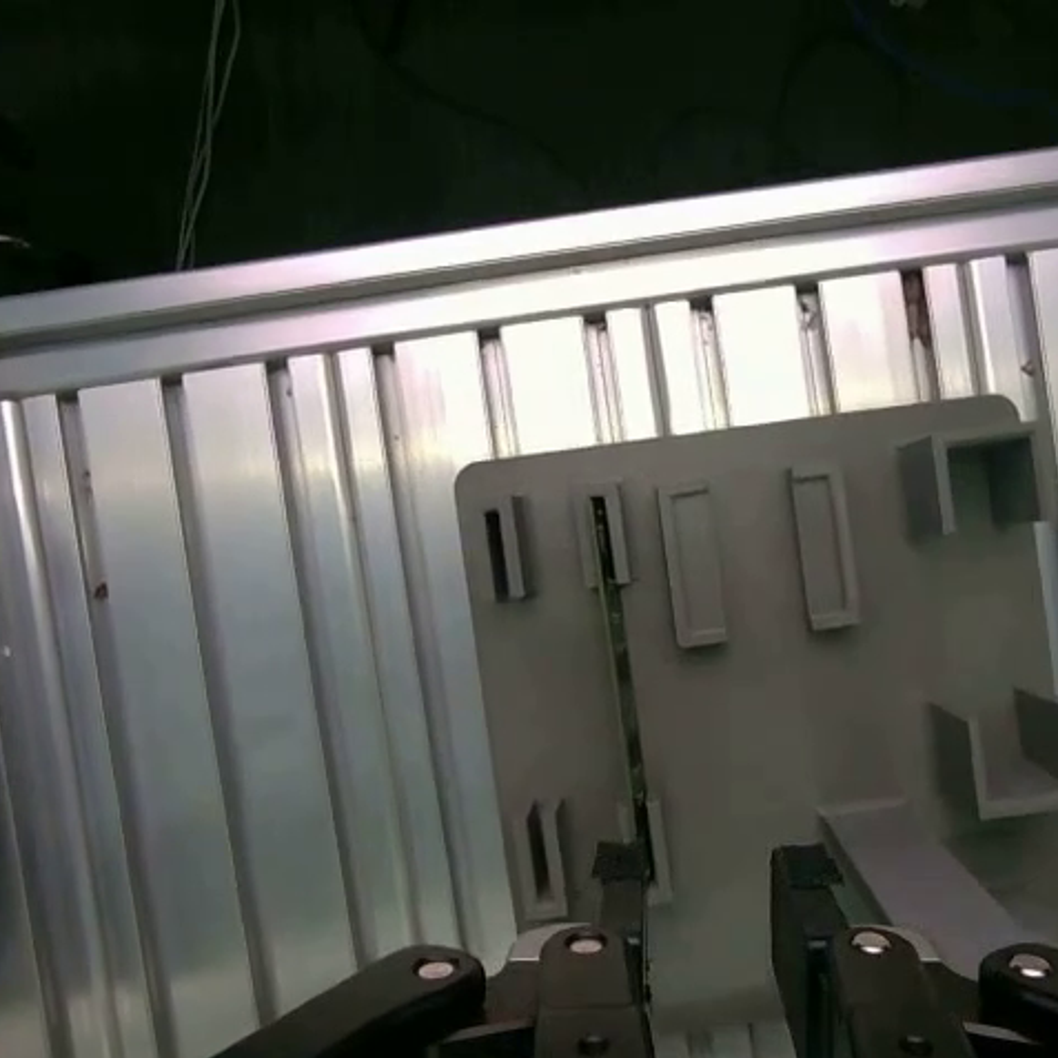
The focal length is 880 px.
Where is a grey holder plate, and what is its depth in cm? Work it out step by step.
Pixel: (832, 597)
Edges: (495, 757), (1049, 684)
Apparent size = √((1049 − 495)² + (757 − 684)²) = 559 px
Physical size ≈ 20.5 cm
Distance = focal length × physical size ÷ apparent size = 880 × 20.5 ÷ 559 = 32.3 cm
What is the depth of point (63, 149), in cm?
113.7
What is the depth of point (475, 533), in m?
0.297
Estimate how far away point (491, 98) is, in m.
1.129
